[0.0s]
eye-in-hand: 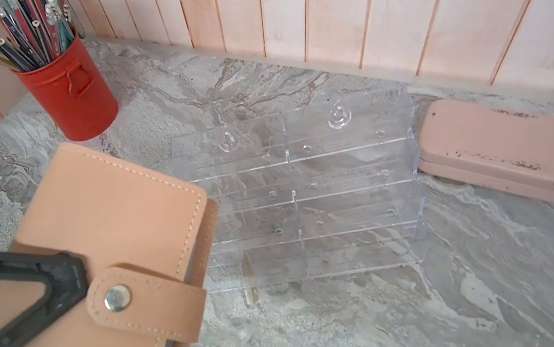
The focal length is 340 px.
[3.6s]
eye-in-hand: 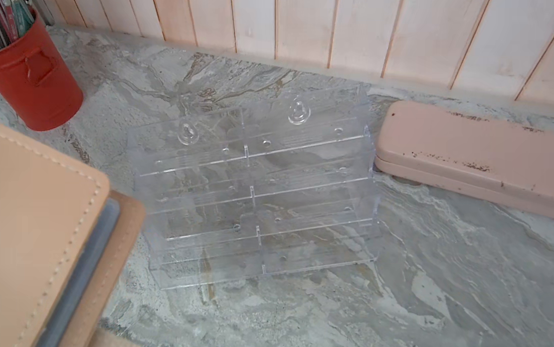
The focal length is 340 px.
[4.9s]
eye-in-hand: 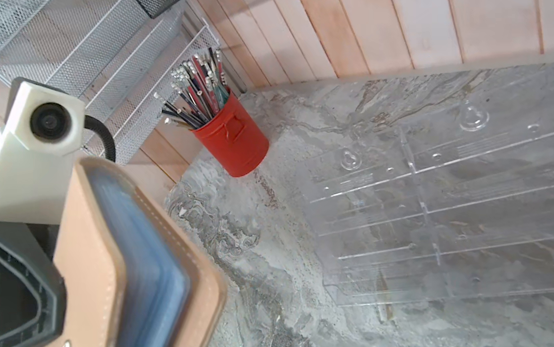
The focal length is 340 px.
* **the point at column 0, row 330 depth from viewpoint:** 4.6 inches
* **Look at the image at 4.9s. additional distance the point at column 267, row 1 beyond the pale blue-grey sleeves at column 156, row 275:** 20.2 inches
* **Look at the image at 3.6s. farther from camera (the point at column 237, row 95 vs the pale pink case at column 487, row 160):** the point at column 237, row 95
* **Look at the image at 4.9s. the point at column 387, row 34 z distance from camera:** 20.8 inches
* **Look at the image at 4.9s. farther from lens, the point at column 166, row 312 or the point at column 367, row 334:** the point at column 367, row 334
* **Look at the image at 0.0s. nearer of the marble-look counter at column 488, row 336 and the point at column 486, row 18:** the marble-look counter at column 488, row 336
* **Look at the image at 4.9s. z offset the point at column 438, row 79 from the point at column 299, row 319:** 4.6 inches
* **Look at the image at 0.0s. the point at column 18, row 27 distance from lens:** 13.2 inches
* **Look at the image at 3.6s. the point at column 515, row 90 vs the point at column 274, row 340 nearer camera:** the point at column 274, row 340
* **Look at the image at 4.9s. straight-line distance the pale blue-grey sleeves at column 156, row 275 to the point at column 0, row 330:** 3.5 inches
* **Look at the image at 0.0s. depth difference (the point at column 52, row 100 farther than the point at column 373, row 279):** 3.4 inches
